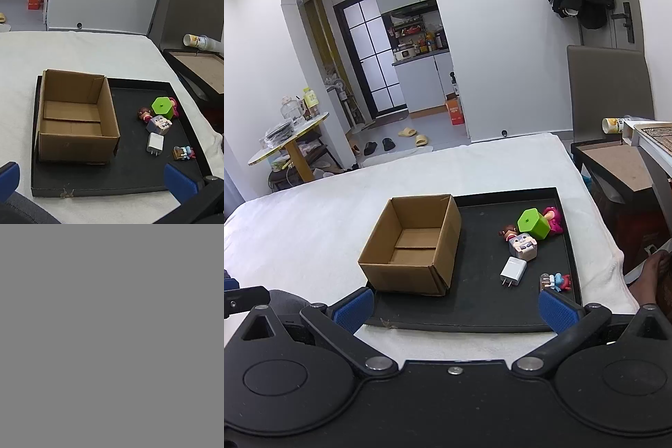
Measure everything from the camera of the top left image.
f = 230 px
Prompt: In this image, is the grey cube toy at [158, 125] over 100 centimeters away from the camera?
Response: No

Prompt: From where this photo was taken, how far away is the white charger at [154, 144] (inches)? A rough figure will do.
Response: 21 inches

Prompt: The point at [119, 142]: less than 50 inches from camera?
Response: Yes

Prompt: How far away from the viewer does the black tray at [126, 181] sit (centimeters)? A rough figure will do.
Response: 48 centimeters

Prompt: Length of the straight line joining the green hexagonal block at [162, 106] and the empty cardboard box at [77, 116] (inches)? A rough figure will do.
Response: 9 inches

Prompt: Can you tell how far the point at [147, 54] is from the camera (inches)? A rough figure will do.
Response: 36 inches

